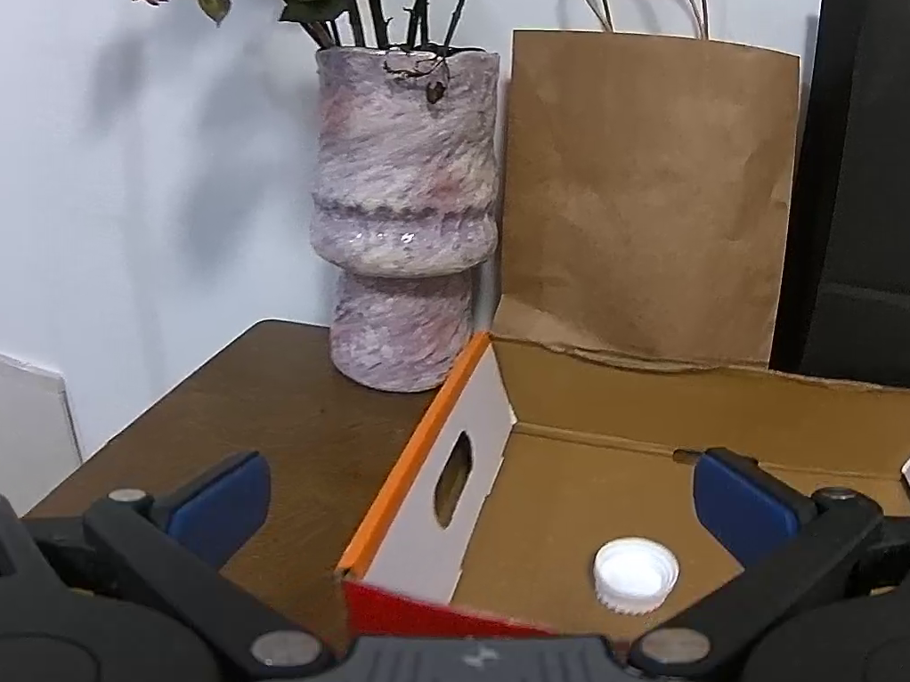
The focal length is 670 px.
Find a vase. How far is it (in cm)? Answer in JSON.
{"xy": [405, 180], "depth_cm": 40.7}
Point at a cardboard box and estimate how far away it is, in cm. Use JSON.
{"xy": [539, 453], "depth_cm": 41.1}
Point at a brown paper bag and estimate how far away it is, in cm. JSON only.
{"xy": [647, 180], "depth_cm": 43.4}
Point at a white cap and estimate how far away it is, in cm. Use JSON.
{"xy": [637, 570], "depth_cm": 29.2}
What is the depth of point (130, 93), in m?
0.573
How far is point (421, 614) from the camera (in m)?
0.207
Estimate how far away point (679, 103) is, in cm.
41.7
